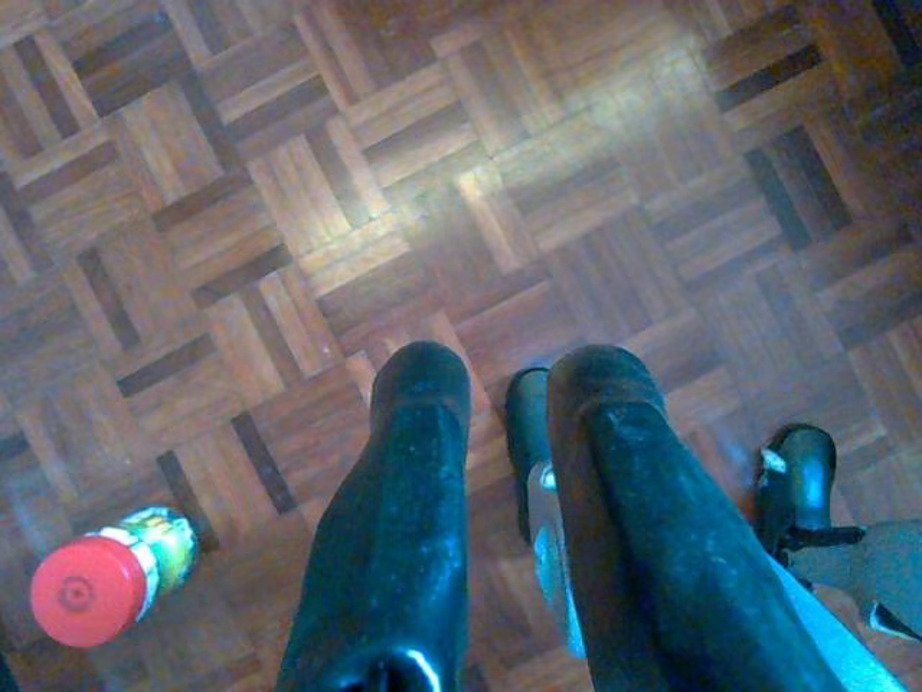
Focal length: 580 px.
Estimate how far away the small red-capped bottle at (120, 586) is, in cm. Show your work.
True span ≈ 9.6 cm
Opposite edges: (94, 533), (138, 620)
Span in pixels = √((138 - 94)² + (620 - 533)²) = 97 px
Distance from the camera = focal length × true span / span in pixels = 580 × 9.6 / 97 = 57.4 cm
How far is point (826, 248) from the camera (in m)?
0.66
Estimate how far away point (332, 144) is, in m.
0.67
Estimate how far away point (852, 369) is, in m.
0.65
